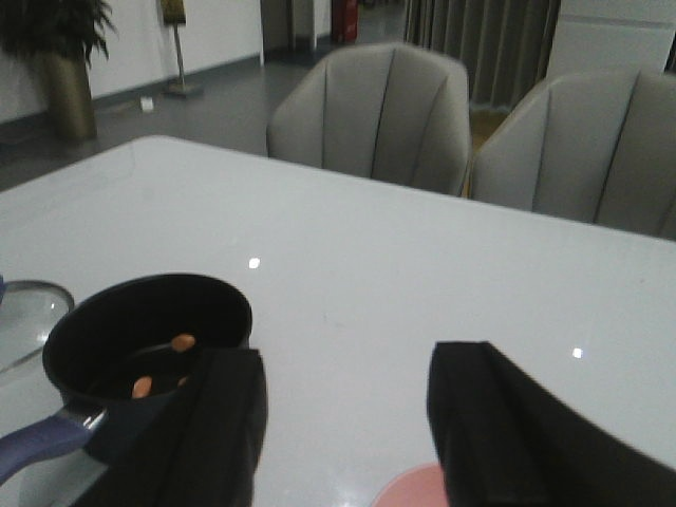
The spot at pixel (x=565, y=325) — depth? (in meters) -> about 0.596 m
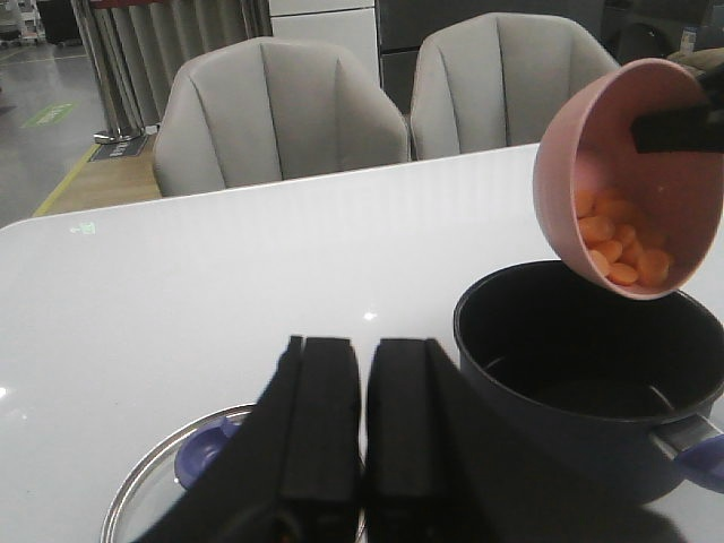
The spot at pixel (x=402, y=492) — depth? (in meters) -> about 0.074 m
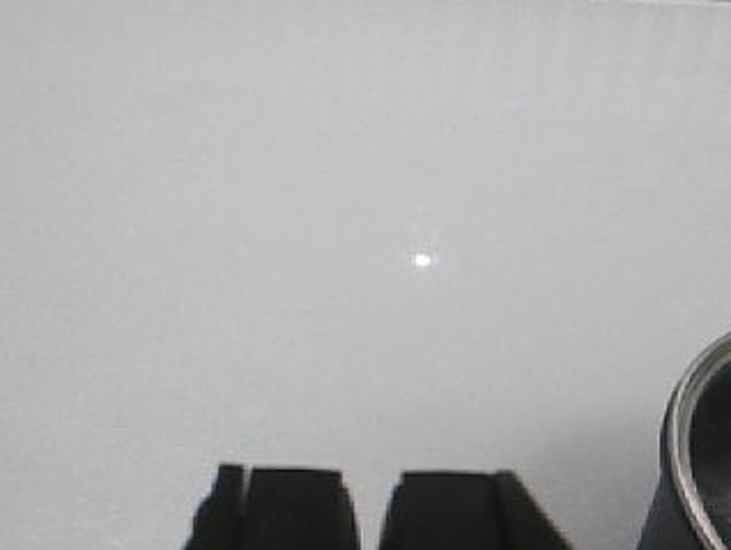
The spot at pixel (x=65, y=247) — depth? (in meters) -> about 0.553 m
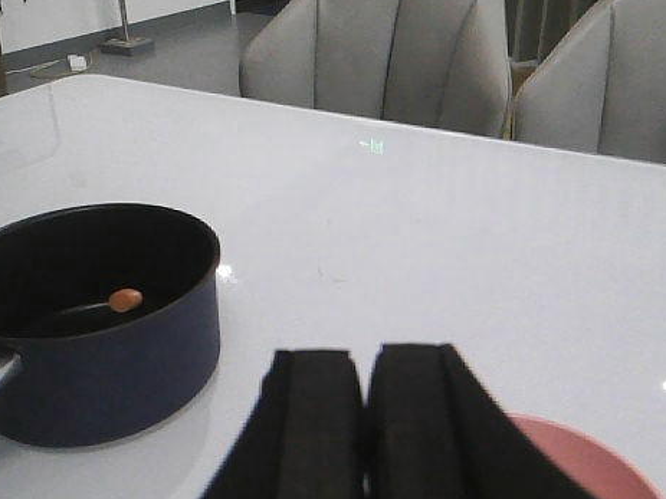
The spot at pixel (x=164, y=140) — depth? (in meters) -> about 0.902 m
